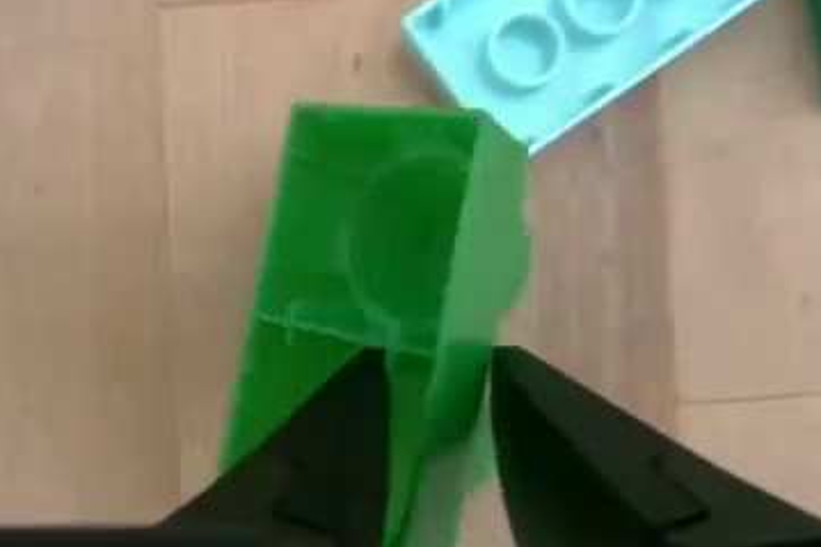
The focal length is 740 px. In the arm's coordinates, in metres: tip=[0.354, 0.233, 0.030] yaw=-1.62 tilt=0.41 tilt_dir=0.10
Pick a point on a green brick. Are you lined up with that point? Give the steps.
Green brick: at (396, 241)
Going straight down, the gripper lands at: (436, 376)
Error right in the image: about -0.006 m
Error up in the image: about 0.020 m
Image right, in the arm's axes = (cos(yaw), sin(yaw)) = (cos(-1.62), sin(-1.62)) = (-0.049, -0.999)
Image up, in the arm's axes = (-sin(yaw), cos(yaw)) = (0.999, -0.049)
Move = error right * image right + error up * image up = -0.006 * (-0.049, -0.999) + 0.020 * (0.999, -0.049) = (0.020, 0.005) m
Target = tip + move = (0.354, 0.233) + (0.020, 0.005) = (0.374, 0.238) m
Length of the move = sqrt(0.020^2 + 0.005^2) = 0.021 m
Lined up (within 0.02 m)? 0.021 >= 0.02, so no
